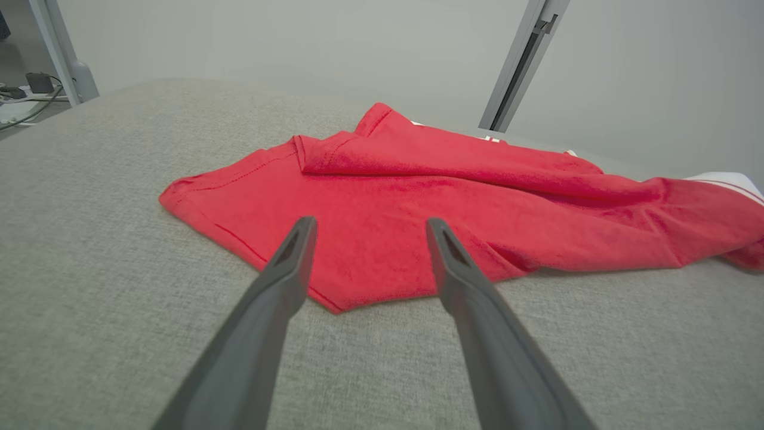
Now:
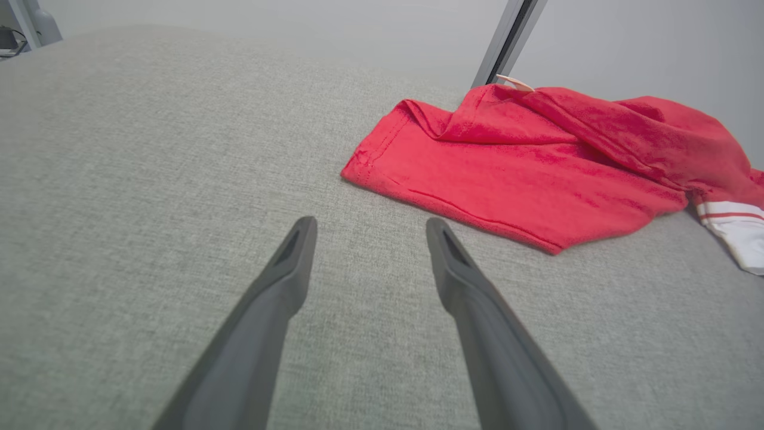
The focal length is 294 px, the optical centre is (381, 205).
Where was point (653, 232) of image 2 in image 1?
[670, 277]
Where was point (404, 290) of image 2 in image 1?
[420, 347]
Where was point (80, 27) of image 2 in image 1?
[115, 79]
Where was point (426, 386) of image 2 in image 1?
out of view
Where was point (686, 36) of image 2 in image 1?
[691, 69]
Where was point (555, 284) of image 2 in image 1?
[571, 338]
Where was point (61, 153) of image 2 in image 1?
[102, 213]
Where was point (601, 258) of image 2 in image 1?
[617, 307]
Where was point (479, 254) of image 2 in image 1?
hidden
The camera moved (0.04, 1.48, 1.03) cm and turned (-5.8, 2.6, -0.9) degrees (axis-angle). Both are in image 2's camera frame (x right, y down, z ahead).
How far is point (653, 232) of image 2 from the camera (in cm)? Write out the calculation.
In image 1: (670, 277)
Lens distortion: too large to triangulate
Depth by eye ≈ 21.3 cm
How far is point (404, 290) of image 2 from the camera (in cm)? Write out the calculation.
In image 1: (420, 347)
Lens distortion: small
With the camera's turn undone = (420, 347) rotated by (5.8, -2.6, 0.9) degrees = (403, 312)
Disparity in y = 312 - 290 = 22 px
Pixels from centre = 312 - 205 = 107 px
Depth = (focal length × move down - pixels from centre × move ahead) / disparity = (294 × 1.48 - 107 × 1.03) / 22 = (435.12 - 110.21) / 22 = 324.91 / 22 = 14.8 cm
